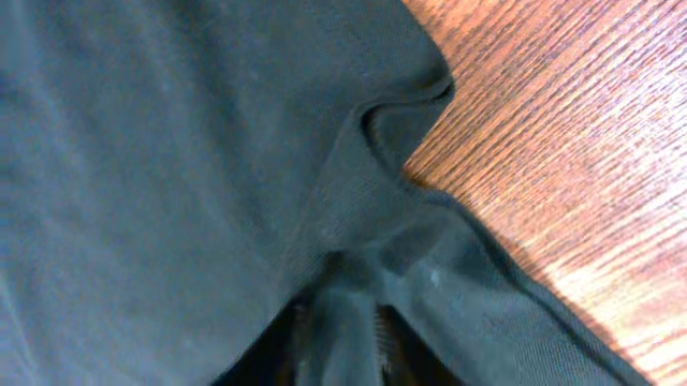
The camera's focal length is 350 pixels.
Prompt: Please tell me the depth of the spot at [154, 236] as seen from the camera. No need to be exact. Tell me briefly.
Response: From the lens, the spot at [154, 236] is about 0.15 m away.

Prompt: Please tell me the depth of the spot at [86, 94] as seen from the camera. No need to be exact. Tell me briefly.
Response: From the lens, the spot at [86, 94] is about 0.14 m away.

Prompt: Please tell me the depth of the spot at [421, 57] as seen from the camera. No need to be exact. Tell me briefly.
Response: From the lens, the spot at [421, 57] is about 0.09 m away.

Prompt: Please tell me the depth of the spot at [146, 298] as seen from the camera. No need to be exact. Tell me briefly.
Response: From the lens, the spot at [146, 298] is about 0.16 m away.

